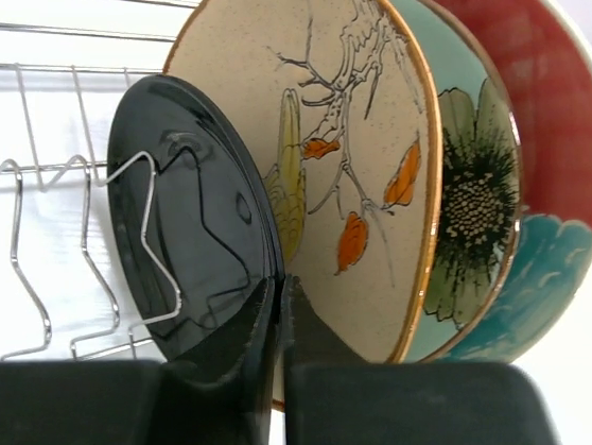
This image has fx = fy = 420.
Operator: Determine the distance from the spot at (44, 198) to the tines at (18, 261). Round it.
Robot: about 4 cm
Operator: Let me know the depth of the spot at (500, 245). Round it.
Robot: about 16 cm
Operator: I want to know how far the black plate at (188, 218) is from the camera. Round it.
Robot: about 19 cm
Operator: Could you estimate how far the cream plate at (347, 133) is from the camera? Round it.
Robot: about 17 cm
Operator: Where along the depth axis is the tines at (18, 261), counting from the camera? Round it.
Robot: about 24 cm
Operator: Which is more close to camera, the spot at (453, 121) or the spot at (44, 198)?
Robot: the spot at (453, 121)
